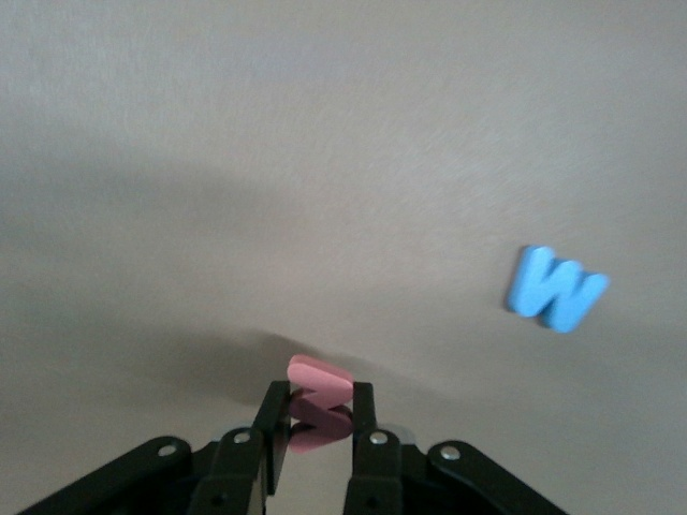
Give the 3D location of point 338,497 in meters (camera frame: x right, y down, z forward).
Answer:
(-0.004, 0.112, 0.197)

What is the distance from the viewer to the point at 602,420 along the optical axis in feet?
0.672

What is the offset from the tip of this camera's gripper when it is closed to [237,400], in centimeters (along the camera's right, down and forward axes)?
(-3.8, -0.1, 1.9)

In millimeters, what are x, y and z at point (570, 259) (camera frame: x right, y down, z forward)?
(102, -1, 188)

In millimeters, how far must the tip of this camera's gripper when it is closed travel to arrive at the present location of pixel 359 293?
54

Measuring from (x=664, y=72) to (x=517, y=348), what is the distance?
135mm

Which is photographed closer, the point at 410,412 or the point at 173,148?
the point at 173,148

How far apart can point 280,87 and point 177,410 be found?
14.3cm

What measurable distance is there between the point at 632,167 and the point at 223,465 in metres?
0.201

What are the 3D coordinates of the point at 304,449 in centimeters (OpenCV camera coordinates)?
(-1.6, 7.0, 15.6)

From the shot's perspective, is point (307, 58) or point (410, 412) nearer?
point (307, 58)

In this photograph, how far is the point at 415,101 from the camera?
16.9 cm

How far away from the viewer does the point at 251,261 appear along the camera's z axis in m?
0.174

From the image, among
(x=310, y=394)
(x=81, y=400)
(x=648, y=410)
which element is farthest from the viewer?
(x=648, y=410)

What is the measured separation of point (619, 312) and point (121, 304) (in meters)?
0.224

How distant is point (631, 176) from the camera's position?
18.4 cm

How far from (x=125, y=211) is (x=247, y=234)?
0.160 feet

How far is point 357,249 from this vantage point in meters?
0.177

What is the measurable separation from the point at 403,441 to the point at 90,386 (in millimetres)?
140

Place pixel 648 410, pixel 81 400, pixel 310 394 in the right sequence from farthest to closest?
pixel 648 410, pixel 81 400, pixel 310 394

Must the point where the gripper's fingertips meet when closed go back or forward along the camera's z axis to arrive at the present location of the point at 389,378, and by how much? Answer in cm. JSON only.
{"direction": "forward", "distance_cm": 2.5}

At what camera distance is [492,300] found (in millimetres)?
188

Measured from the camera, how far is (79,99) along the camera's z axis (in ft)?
0.513

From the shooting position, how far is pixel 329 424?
0.502 feet

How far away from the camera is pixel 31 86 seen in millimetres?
154

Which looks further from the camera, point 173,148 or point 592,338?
point 592,338

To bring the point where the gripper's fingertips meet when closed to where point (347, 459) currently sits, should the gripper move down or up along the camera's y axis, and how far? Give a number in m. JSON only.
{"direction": "down", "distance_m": 0.030}
